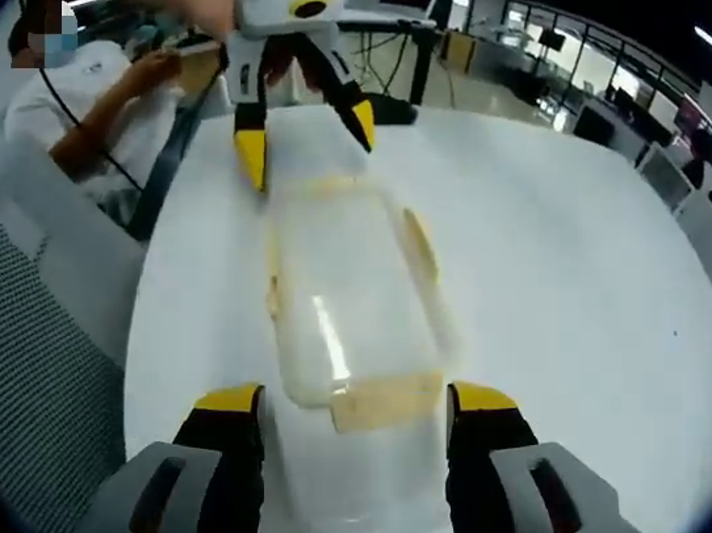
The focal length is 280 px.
depth at the surface at (524, 267) = 220 millimetres.
far object the surface at (543, 415) vs the surface at (465, 42) = The surface at (465, 42).
the surface at (235, 383) observed depth = 146 millimetres.
distance camera to the surface at (409, 453) = 132 millimetres.
the surface at (200, 238) depth (from camera) = 207 millimetres.
